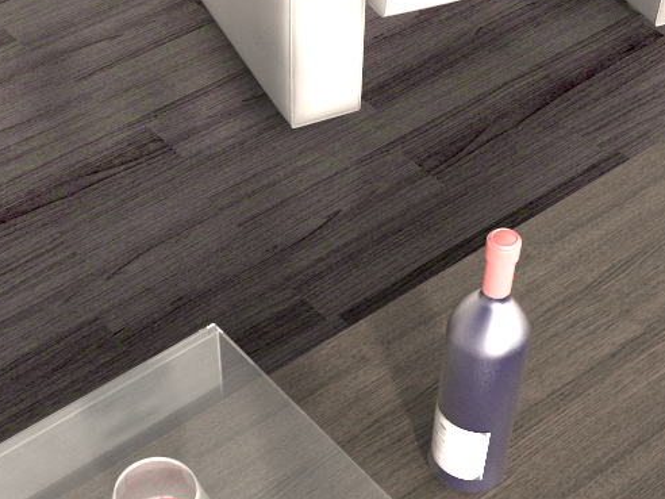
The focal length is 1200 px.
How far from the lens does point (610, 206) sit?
5.80 feet

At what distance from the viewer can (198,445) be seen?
4.33ft

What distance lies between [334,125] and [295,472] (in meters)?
1.11

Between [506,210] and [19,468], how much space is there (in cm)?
111

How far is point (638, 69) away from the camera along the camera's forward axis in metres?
2.44

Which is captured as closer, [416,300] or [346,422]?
[346,422]

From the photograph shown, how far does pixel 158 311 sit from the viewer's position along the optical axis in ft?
6.37

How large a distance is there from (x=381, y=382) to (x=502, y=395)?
268 millimetres

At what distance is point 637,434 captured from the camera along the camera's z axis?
147cm

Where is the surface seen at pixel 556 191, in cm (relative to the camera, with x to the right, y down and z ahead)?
(39, -10, 217)

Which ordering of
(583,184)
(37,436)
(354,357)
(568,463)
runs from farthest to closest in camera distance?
1. (583,184)
2. (354,357)
3. (568,463)
4. (37,436)

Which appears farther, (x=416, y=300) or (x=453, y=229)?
(x=453, y=229)

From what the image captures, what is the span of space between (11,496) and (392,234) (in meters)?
0.98

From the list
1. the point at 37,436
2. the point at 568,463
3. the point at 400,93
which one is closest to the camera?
the point at 37,436

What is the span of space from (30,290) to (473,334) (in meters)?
0.98

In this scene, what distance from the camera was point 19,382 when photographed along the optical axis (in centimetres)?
183

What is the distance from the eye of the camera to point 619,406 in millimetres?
1505

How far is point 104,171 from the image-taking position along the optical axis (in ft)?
7.20

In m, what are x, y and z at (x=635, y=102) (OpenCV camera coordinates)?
(0.57, -0.28, 2.36)

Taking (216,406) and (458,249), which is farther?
(458,249)

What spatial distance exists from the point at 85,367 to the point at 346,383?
52cm

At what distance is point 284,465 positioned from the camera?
130 cm

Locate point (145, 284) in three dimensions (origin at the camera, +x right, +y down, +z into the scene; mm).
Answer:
(-313, 59, 1987)
